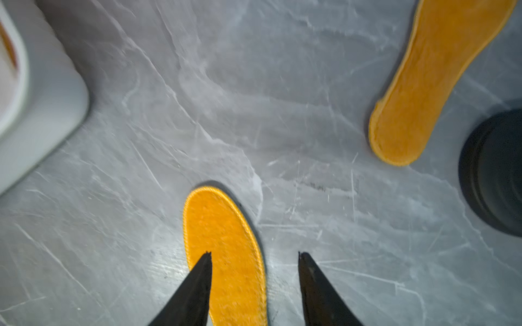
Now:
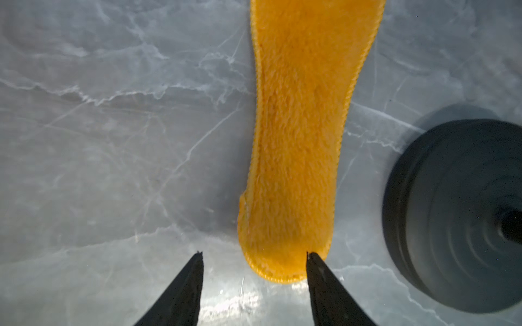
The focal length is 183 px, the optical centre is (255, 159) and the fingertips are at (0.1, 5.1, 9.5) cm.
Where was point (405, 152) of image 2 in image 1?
[491, 117]
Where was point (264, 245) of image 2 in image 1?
[384, 131]
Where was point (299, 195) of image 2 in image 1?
[415, 110]
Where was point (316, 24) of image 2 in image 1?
[459, 19]
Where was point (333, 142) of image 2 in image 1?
[448, 87]
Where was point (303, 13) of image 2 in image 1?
[452, 11]
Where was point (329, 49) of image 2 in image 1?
[463, 34]
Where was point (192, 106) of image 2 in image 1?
[364, 46]
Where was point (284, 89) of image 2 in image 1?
[428, 48]
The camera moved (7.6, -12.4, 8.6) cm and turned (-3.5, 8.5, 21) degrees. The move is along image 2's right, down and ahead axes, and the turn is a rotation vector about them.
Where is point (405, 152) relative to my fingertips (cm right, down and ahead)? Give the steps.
Same point in image 1: (491, 117)
Lens distortion: small
Without the rotation = (491, 117) rotated by (3.5, -8.5, -21) degrees = (408, 45)
Disparity in y = 45 - 152 = -107 px
Pixels from centre = 45 - 159 = -114 px
Depth = (focal length × move down - pixels from centre × move ahead) / disparity = (183 × (-12.4) - (-114) × 8.6) / (-107) = (-2269.2 - (-980.4)) / (-107) = -1288.8 / (-107) = 12.0 cm
Right of the camera = (x - centre x) × depth / focal length = (405 - 255) × 12.0 / 183 = 9.8 cm
Down from the camera = (y - centre y) × depth / focal length = (152 - 159) × 12.0 / 183 = -0.5 cm
Offset = (right, down, depth) - fingertips = (9.8, -0.5, 12.0) - (0.1, 5.1, 9.5) = (9.7, -5.6, 2.5) cm
Is that point where the fingertips would close? no
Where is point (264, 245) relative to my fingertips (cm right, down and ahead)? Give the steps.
Same point in image 1: (384, 131)
Lens distortion: small
Without the rotation = (384, 131) rotated by (3.5, -8.5, -21) degrees = (331, 85)
Disparity in y = 85 - 245 = -160 px
Pixels from centre = 85 - 159 = -74 px
Depth = (focal length × move down - pixels from centre × move ahead) / disparity = (183 × (-12.4) - (-74) × 8.6) / (-160) = (-2269.2 - (-636.4)) / (-160) = -1632.8 / (-160) = 10.2 cm
Right of the camera ≈ 0.5 cm
Down from the camera ≈ 4.5 cm
Offset = (right, down, depth) - fingertips = (0.5, 4.5, 10.2) - (0.1, 5.1, 9.5) = (0.4, -0.6, 0.7) cm
Is that point where the fingertips would close? maybe
